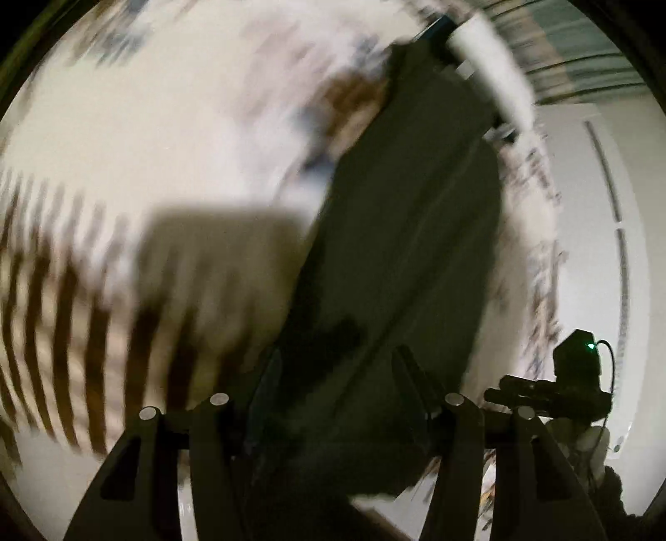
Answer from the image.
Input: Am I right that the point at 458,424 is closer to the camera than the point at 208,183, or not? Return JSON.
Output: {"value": true}
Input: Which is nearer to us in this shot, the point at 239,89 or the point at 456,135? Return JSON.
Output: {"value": "point at 239,89"}
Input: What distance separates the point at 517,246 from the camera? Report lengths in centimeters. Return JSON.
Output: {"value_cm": 40.1}
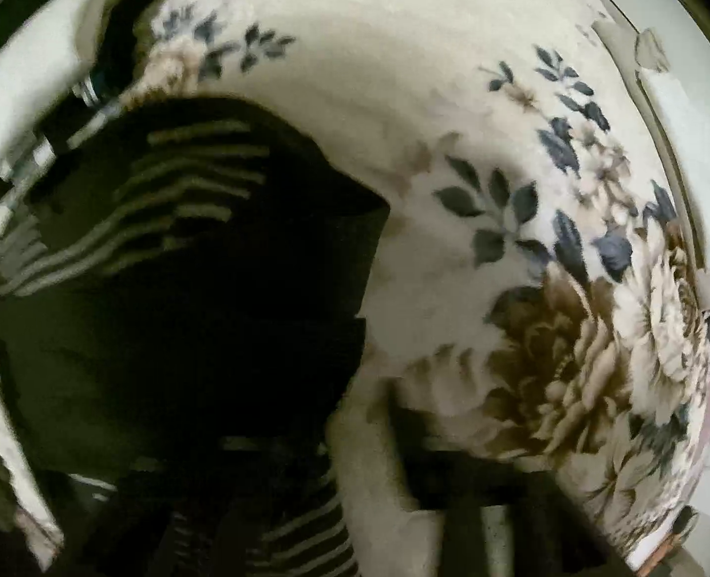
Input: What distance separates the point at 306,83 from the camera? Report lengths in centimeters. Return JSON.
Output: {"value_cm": 15.9}
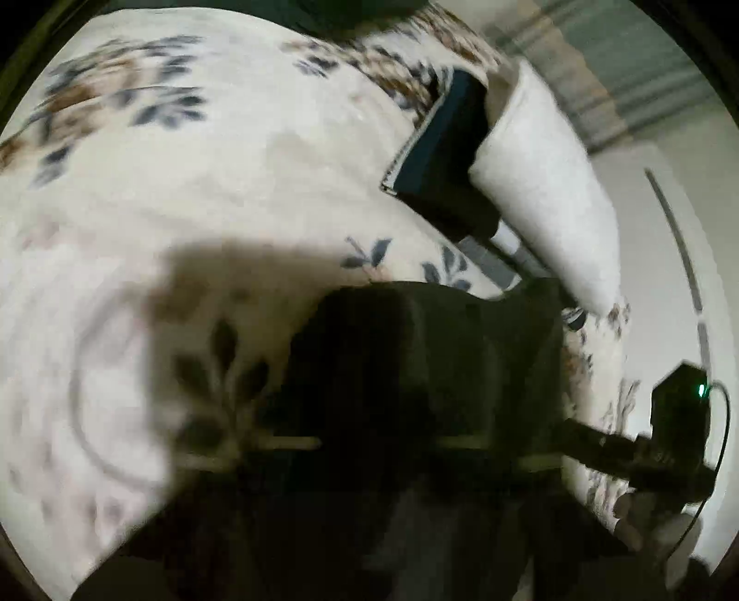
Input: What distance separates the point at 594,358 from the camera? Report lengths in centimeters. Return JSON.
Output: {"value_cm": 35.5}
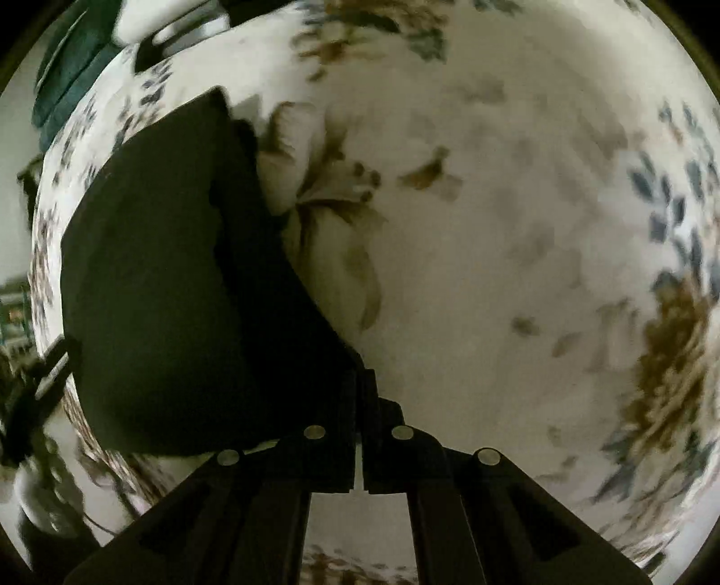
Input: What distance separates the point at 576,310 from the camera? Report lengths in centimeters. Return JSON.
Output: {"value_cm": 11.5}
